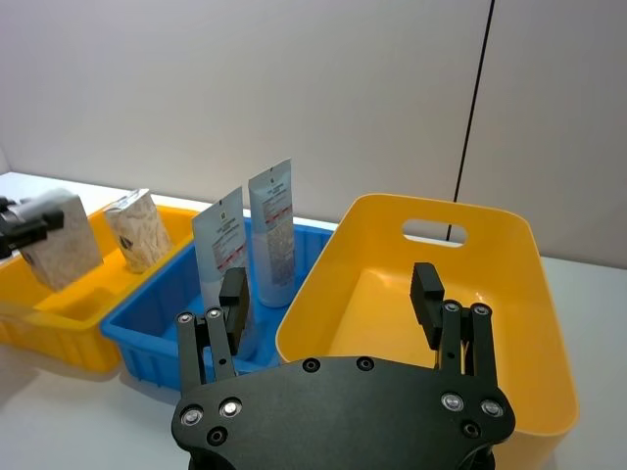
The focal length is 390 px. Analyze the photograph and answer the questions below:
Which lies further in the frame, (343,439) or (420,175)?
(420,175)

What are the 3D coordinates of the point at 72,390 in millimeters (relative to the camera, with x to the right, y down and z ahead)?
(-237, 154, 371)

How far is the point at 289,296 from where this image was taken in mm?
467

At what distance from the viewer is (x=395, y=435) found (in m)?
0.10

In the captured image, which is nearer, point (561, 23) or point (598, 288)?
point (561, 23)

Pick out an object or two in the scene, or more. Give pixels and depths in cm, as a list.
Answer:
- blue bin (148, 344): 32.6 cm

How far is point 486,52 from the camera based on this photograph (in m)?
0.49

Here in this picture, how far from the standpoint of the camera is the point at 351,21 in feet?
1.70

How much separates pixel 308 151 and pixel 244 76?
0.502 feet

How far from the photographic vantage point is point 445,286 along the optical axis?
0.51 metres

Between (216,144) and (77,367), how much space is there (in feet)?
1.38

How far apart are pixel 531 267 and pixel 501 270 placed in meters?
0.08

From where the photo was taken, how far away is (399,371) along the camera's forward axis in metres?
0.12

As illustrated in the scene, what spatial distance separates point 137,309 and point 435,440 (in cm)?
34.3

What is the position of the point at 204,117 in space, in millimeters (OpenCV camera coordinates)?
(-191, -200, 662)

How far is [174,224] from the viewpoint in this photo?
1.841 feet

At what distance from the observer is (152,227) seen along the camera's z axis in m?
0.50

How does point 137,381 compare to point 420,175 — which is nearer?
point 137,381
